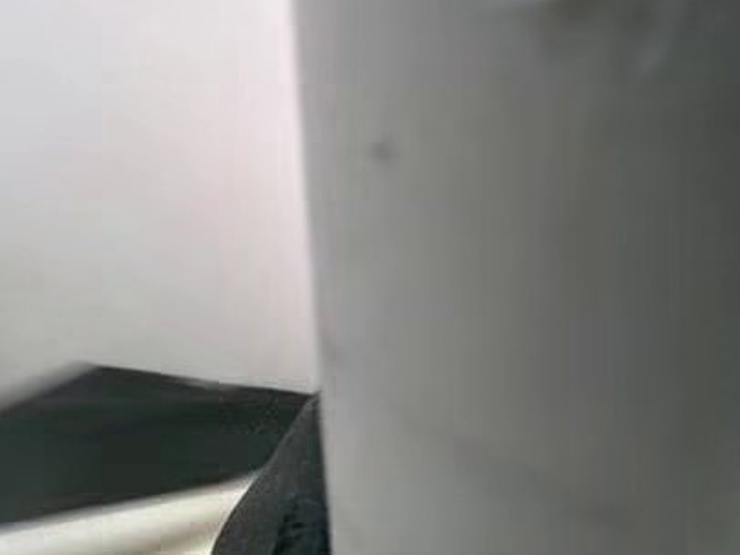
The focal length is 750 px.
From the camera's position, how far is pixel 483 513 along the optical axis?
0.161 feet

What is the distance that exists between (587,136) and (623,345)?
1.3 centimetres

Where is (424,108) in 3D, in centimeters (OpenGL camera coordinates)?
(0.4, 1.1, -4.8)

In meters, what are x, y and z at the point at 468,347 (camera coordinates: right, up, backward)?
(0.006, -0.004, -0.047)

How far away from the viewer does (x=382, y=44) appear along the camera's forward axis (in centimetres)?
5.1

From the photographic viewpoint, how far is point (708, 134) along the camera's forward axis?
1.59 inches

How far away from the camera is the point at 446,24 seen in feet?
0.15

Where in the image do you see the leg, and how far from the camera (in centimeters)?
[602, 309], 4.3 centimeters

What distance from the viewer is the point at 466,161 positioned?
46mm

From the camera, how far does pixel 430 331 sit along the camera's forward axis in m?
0.05

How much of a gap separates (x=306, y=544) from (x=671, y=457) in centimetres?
3.5

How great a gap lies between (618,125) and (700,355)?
15mm

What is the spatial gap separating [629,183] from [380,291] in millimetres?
19

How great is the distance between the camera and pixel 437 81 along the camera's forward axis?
1.84 inches

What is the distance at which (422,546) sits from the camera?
0.05 metres
